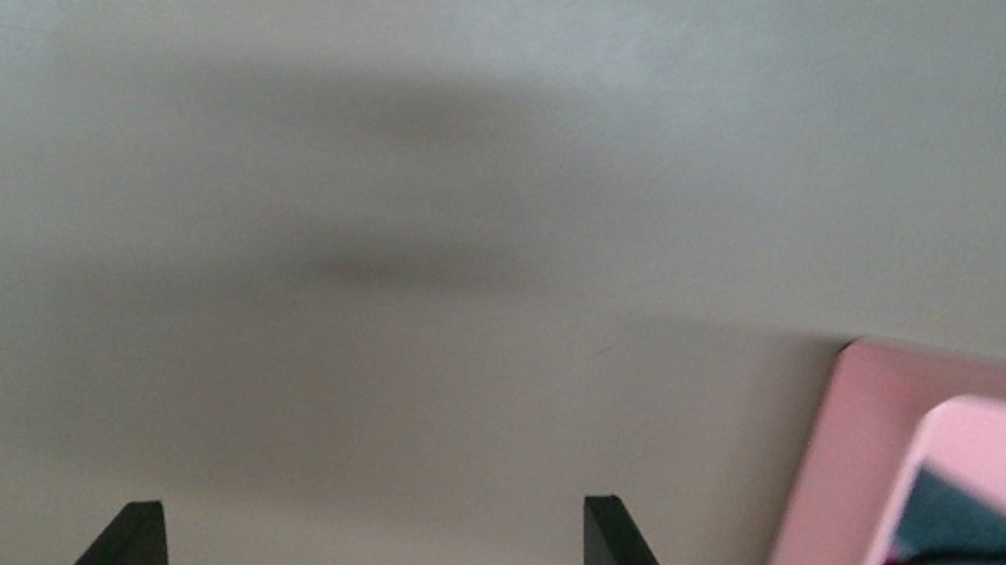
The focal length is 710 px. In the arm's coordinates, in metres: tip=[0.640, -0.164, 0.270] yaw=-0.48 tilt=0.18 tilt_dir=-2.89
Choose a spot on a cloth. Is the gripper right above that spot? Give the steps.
Cloth: at (953, 551)
Going straight down, the gripper lands at: (463, 243)
Error right in the picture: about 0.292 m
Error up in the picture: about -0.176 m
Picture right, in the arm's axes = (cos(yaw), sin(yaw)) = (cos(-0.48), sin(-0.48)) = (0.887, -0.462)
Picture up, in the arm's axes = (-sin(yaw), cos(yaw)) = (0.462, 0.887)
Move = error right * picture right + error up * picture up = 0.292 * (0.887, -0.462) + (-0.176) * (0.462, 0.887) = (0.178, -0.291) m
Target = tip + move = (0.640, -0.164) + (0.178, -0.291) = (0.818, -0.455) m
Length of the move = sqrt(0.178^2 + (-0.291)^2) = 0.341 m
Lined up (within 0.02 m)? 0.341 >= 0.02, so no
